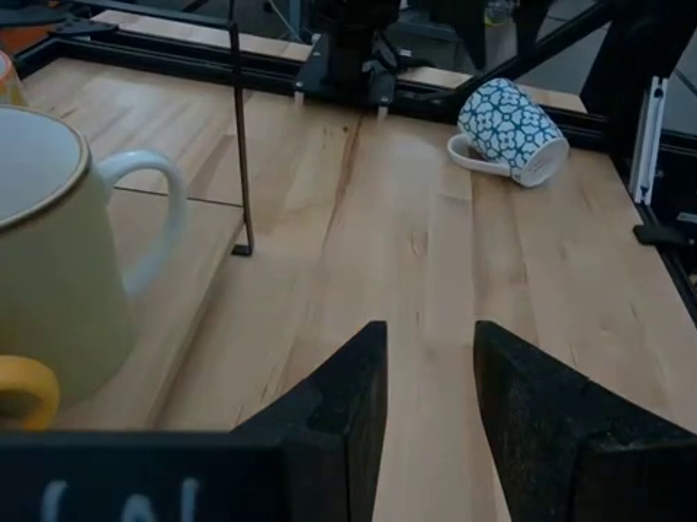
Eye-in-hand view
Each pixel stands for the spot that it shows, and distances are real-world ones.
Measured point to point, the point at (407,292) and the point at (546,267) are 14.3 centimeters apart.
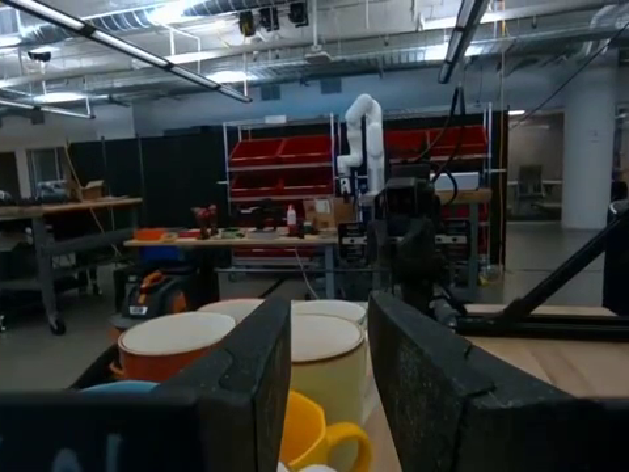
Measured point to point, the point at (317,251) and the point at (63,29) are 302.7 centimeters apart.
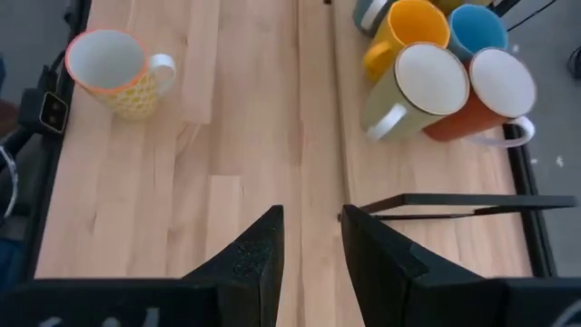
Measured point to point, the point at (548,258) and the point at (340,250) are 36.1 centimeters apart.
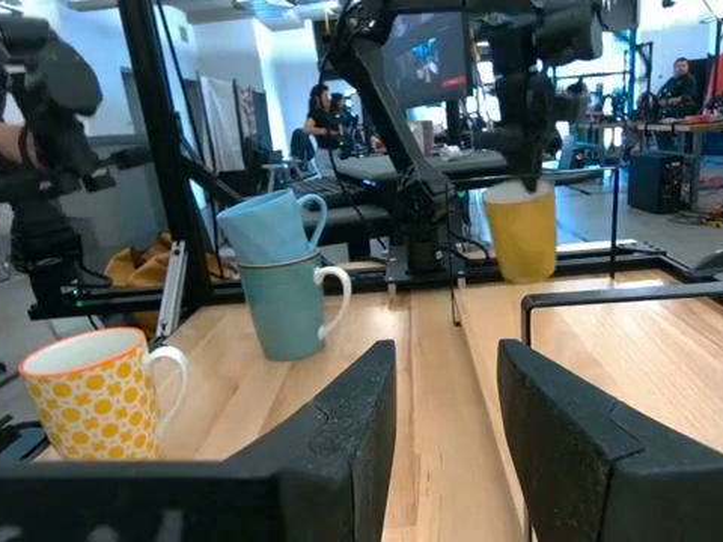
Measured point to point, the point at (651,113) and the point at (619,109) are 32.0 centimeters apart.
